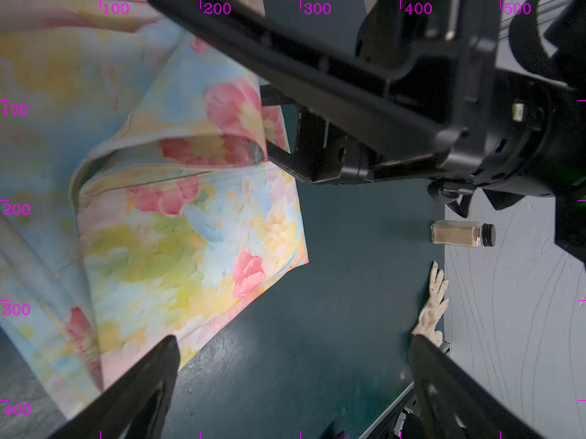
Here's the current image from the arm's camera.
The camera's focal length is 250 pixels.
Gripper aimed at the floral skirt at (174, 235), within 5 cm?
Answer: No
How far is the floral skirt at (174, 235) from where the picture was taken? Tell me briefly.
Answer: In this image, the depth of the floral skirt at (174, 235) is roughly 15.4 cm.
